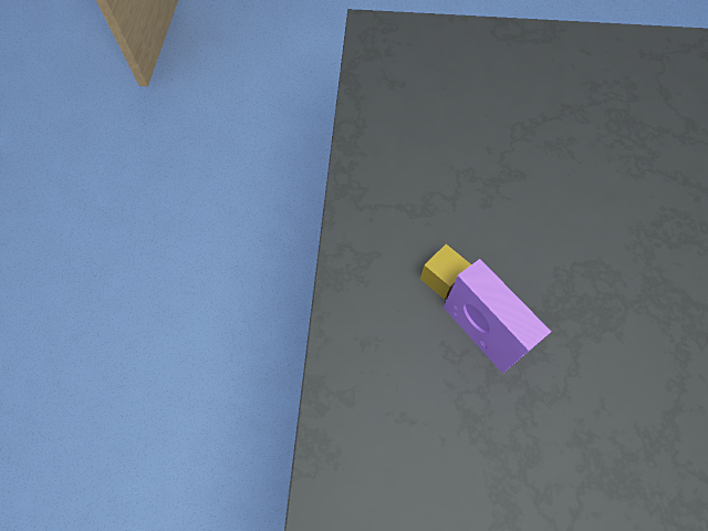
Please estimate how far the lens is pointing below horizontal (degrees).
64
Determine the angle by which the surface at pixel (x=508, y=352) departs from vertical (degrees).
0
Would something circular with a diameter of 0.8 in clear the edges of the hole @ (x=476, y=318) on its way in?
yes
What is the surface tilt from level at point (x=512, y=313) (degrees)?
0
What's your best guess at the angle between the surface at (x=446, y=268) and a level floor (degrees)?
0
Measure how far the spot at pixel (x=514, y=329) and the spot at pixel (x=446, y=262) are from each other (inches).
4.5
